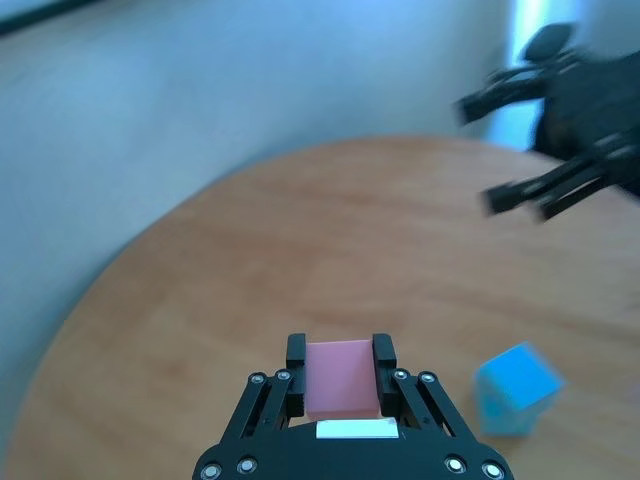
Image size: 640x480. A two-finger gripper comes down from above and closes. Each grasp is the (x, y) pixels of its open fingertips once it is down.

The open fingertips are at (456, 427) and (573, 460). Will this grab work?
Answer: No

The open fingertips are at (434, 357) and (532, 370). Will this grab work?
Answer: No

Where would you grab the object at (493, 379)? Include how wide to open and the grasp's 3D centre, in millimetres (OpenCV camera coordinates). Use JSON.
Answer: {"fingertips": [[455, 364], [578, 438]], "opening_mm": 75, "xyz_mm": [121, 95, 239]}

